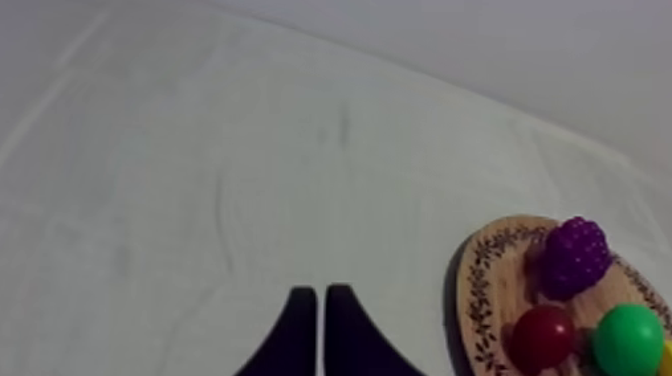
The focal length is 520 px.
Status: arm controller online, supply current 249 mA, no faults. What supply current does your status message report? The reported supply current is 249 mA.
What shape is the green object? The green object is round, like a ball.
The spot at pixel x=446, y=366 or the spot at pixel x=135, y=329: which one is nearer the camera? Use a full sentence. Between the spot at pixel x=446, y=366 and the spot at pixel x=135, y=329, the one closer to the camera is the spot at pixel x=135, y=329.
How far off is the point near x=628, y=343 from whoever took this picture in mm? Use a full sentence. Seen from the camera, the point near x=628, y=343 lies at a depth of 333 millimetres.
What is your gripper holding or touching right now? Nothing
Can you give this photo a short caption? Colourful objects on a patterned wooden plate
From the camera, how far is the spot at pixel x=354, y=125 in mm? Use a full sentence. Relative to the camera, the spot at pixel x=354, y=125 sits at a depth of 534 millimetres.
